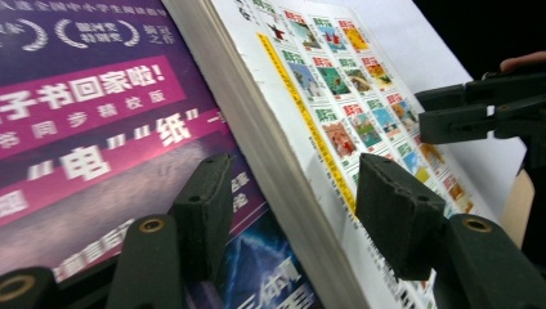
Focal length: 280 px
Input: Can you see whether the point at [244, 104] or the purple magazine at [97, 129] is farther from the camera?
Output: the point at [244, 104]
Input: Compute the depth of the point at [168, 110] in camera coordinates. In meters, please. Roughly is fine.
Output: approximately 0.11m
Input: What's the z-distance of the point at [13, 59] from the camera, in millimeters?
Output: approximately 94mm
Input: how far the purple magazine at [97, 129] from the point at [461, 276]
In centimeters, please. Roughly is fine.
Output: approximately 11cm
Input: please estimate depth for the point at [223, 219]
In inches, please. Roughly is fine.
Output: approximately 3in
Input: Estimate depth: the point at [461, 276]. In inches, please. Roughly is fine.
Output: approximately 2in
